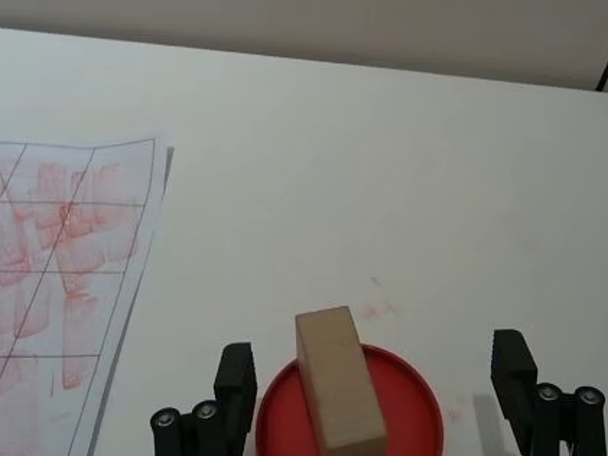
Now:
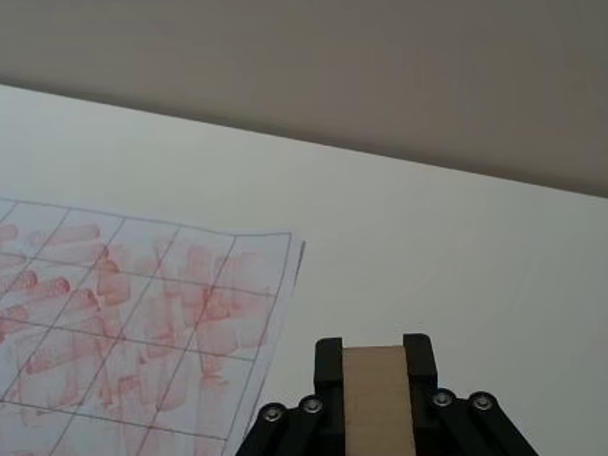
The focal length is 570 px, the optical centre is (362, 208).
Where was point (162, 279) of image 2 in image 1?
[10, 202]
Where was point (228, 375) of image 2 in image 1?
[96, 291]
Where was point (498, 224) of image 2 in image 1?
[380, 109]
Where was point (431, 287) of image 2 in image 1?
[312, 178]
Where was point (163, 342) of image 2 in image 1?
[17, 268]
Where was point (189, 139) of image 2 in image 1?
[30, 52]
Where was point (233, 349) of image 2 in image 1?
[99, 265]
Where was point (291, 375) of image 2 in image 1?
[166, 282]
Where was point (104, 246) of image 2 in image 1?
out of view
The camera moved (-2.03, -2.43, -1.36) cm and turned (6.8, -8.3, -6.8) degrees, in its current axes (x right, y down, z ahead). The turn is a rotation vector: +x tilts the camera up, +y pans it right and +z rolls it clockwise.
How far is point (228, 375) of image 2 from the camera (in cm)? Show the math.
Match in image 1: (96, 291)
Lens distortion: small
With the camera's turn undone = (96, 291) rotated by (-6.8, 8.3, 6.8) degrees = (175, 328)
Disparity in x = 175 - 228 = -53 px
Pixels from centre = 175 - 362 = -187 px
Depth = (focal length * move right - pixels from centre * move ahead) / disparity = (570 * (-2.03) - (-187) * (-1.36)) / (-53) = (-1157.1 - 254.32) / (-53) = -1411.42 / (-53) = 26.6 cm
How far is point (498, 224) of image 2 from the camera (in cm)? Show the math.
Match in image 1: (380, 109)
Lens distortion: small
With the camera's turn undone = (380, 109) rotated by (-6.8, 8.3, 6.8) degrees = (470, 184)
Disparity in y = 184 - 224 = -40 px
Pixels from centre = 184 - 208 = -24 px
Depth = (focal length * move down - pixels from centre * move ahead) / disparity = (570 * (-2.43) - (-24) * (-1.36)) / (-40) = (-1385.1 - 32.64) / (-40) = -1417.74 / (-40) = 35.4 cm
